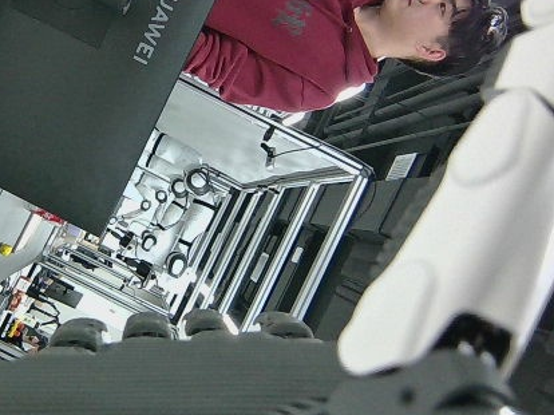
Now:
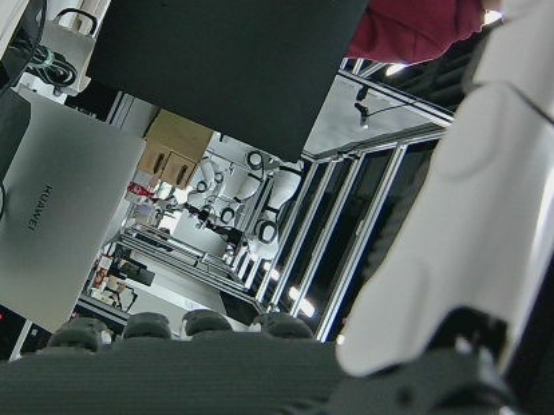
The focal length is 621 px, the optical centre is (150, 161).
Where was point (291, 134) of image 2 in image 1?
[95, 202]
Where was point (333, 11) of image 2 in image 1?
[142, 76]
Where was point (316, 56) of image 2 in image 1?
[123, 124]
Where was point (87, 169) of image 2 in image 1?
out of view
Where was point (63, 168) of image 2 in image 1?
out of view
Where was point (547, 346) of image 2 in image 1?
on the gripper
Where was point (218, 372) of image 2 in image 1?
on the gripper
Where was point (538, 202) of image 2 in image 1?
moved
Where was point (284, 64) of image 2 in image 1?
[88, 131]
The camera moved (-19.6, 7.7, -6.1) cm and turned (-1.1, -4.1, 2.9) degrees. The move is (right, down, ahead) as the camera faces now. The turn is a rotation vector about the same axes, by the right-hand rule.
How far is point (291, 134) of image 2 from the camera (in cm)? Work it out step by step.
In image 1: (95, 202)
Lens distortion: small
Corrected for the turn = (95, 202) rotated by (1.1, 4.1, -2.9) degrees = (141, 192)
Shift in x = 141 - 291 = -150 px
Pixels from centre = 141 - 150 = -9 px
Depth = (focal length * move right - pixels from centre * move ahead) / shift = (621 * (-19.6) - (-9) * (-6.1)) / (-150) = (-12171.6 - 54.9) / (-150) = -12226.5 / (-150) = 81.5 cm
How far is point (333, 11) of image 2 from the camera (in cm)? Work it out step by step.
In image 1: (142, 76)
Lens distortion: small
Corrected for the turn = (142, 76) rotated by (1.1, 4.1, -2.9) degrees = (182, 63)
Shift in x = 182 - 333 = -151 px
Pixels from centre = 182 - 150 = 32 px
Depth = (focal length * move right - pixels from centre * move ahead) / shift = (621 * (-19.6) - 32 * (-6.1)) / (-151) = (-12171.6 - (-195.2)) / (-151) = -11976.4 / (-151) = 79.3 cm
